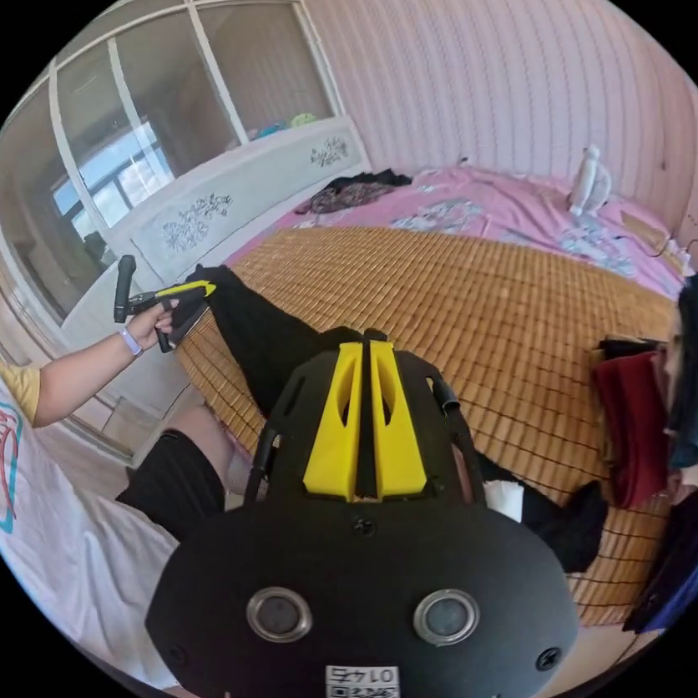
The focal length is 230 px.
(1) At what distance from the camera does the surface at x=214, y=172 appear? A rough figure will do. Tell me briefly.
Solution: Approximately 1.05 m.
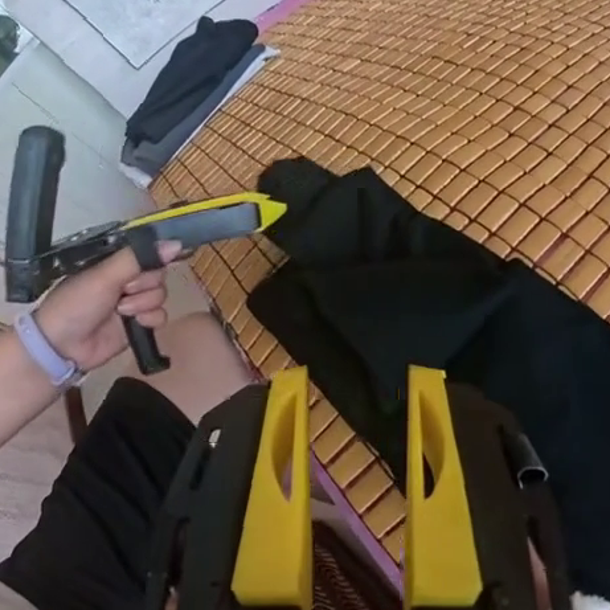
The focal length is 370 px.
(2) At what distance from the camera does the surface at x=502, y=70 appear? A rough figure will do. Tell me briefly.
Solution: Approximately 0.44 m.
